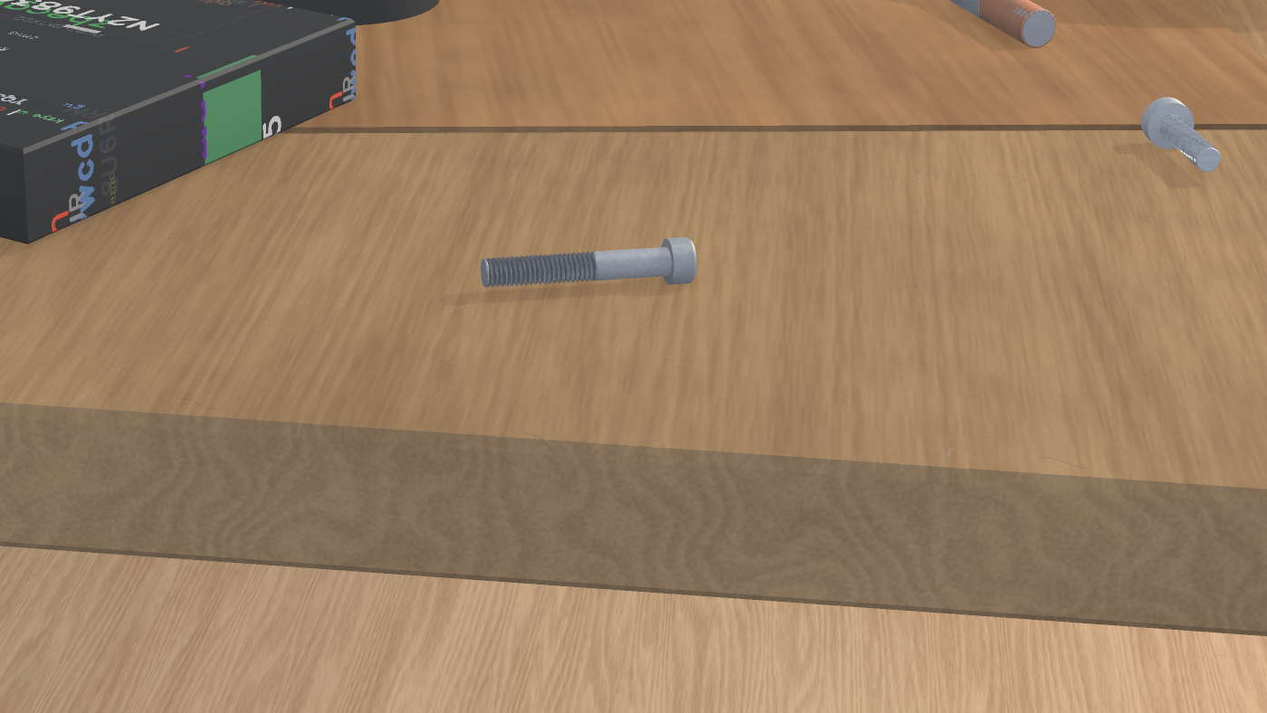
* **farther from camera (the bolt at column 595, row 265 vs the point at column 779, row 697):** the point at column 779, row 697
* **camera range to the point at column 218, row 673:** 2.056 m
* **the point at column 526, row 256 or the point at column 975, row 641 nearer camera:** the point at column 526, row 256
